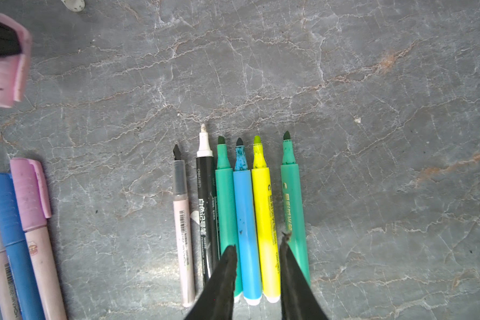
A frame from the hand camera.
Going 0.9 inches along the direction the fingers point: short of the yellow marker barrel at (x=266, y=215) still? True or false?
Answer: true
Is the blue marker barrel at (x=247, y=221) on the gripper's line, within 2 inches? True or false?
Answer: true
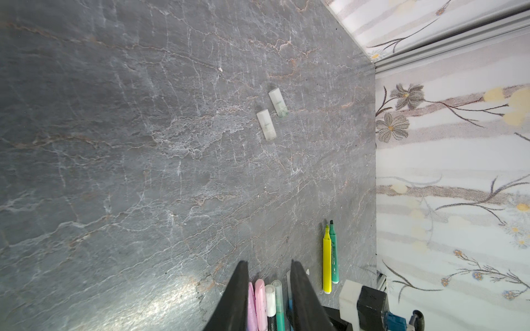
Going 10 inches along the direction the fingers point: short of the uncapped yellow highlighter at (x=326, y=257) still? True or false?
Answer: false
